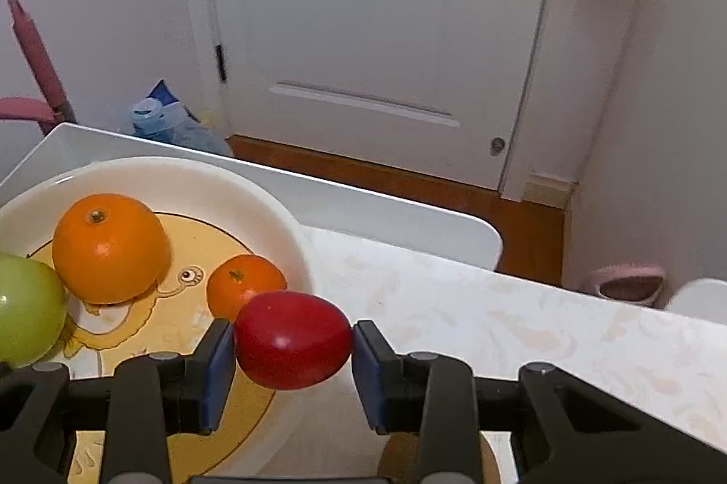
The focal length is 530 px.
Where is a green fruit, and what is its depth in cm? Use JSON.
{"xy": [14, 300], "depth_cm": 20.9}
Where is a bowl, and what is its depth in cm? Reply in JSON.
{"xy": [216, 216], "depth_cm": 28.9}
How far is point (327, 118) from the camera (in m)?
1.390
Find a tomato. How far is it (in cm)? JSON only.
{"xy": [291, 339], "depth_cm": 12.9}
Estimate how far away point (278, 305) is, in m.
0.137
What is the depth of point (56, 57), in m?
0.900
